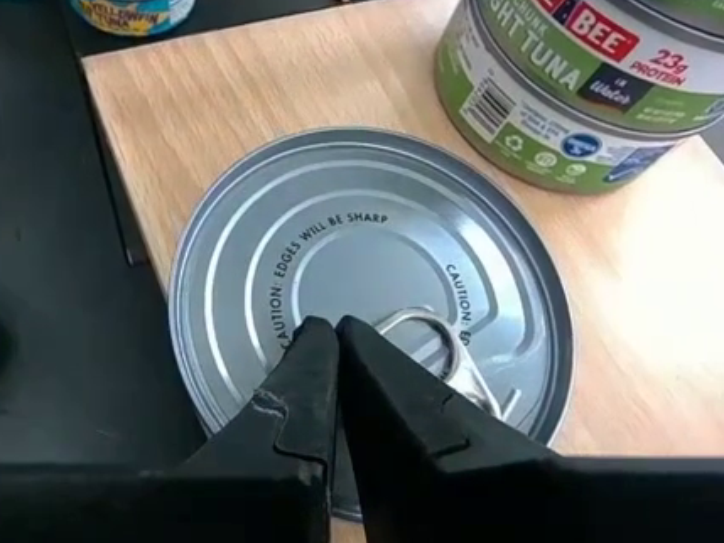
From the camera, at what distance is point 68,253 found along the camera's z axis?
0.888 feet

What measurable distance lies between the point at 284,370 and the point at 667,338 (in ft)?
0.42

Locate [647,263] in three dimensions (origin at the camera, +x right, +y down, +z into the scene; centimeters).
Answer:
(8.5, -0.2, 17.6)

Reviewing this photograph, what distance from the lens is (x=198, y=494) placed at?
0.110ft

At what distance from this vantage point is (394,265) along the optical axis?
12.2 centimetres

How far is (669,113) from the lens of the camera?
0.14 metres

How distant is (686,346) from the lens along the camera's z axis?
0.549ft

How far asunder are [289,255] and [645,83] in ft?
0.30

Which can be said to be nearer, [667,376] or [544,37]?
[544,37]

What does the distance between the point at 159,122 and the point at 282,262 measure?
6.6 cm

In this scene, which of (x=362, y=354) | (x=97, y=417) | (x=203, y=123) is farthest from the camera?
(x=97, y=417)

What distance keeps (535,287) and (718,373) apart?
2.90 inches

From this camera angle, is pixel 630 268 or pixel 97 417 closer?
pixel 630 268

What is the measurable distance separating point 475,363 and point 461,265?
0.02 m

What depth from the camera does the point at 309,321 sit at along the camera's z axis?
106 mm

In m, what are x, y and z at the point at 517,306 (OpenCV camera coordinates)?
(0.034, 0.008, 0.128)

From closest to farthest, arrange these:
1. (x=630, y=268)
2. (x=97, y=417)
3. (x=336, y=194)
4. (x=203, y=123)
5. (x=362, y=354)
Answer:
(x=362, y=354) → (x=336, y=194) → (x=203, y=123) → (x=630, y=268) → (x=97, y=417)

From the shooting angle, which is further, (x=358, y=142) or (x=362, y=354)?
(x=358, y=142)

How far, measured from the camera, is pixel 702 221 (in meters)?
0.19

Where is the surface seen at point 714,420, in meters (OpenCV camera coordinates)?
(0.094, 0.040, 0.160)

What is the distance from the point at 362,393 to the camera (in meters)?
0.09

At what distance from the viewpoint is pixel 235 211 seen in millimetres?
117

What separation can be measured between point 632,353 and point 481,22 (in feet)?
0.33
